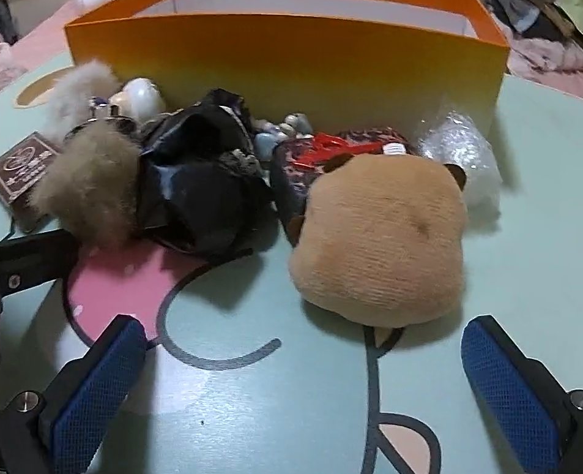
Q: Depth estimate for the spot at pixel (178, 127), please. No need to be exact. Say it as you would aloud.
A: One hundred twenty millimetres.
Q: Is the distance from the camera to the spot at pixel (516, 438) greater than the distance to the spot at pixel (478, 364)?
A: No.
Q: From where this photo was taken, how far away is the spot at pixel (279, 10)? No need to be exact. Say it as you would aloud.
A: Two hundred forty-one millimetres.
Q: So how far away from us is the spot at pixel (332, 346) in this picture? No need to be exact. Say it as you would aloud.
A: One hundred thirteen millimetres.
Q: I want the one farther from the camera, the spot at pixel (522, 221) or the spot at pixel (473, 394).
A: The spot at pixel (522, 221).
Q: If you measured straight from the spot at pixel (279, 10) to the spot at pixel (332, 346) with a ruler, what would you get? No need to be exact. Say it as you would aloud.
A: Two hundred thirty-six millimetres.
